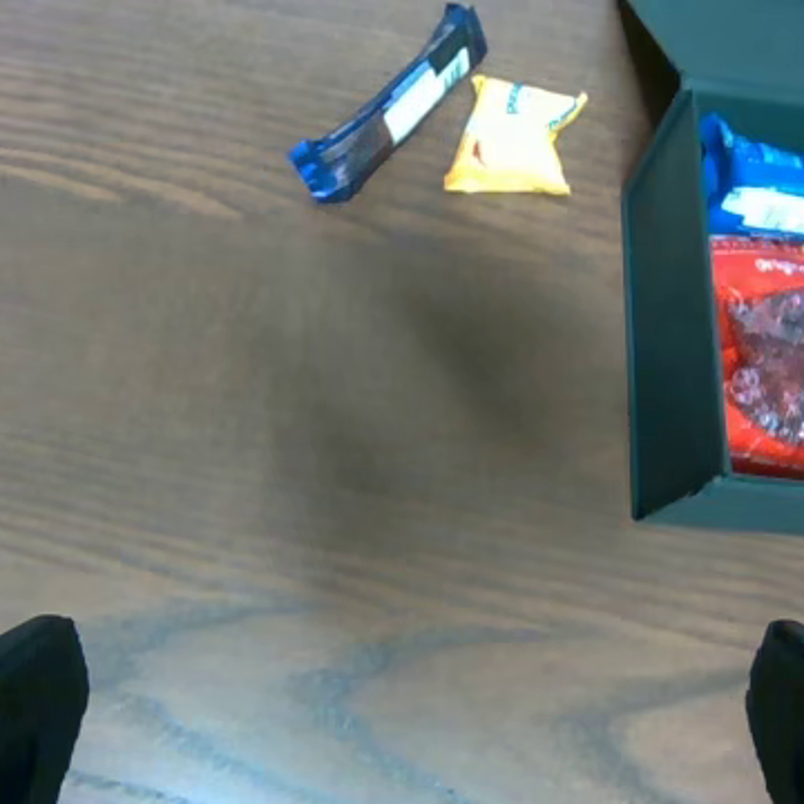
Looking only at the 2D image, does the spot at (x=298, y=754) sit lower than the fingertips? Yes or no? Yes.
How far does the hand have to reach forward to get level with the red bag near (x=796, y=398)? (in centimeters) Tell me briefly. Approx. 21.1 cm.
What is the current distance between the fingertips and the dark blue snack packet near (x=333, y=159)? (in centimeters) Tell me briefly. roughly 30.3 cm
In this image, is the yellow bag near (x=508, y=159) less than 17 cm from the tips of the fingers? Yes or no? No.
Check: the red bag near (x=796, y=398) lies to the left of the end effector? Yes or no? No.
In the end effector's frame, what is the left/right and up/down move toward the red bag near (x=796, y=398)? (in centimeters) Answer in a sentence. It's 16.6 cm right and 6.4 cm down in the gripper's frame.
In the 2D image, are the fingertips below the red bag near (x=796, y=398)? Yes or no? Yes.
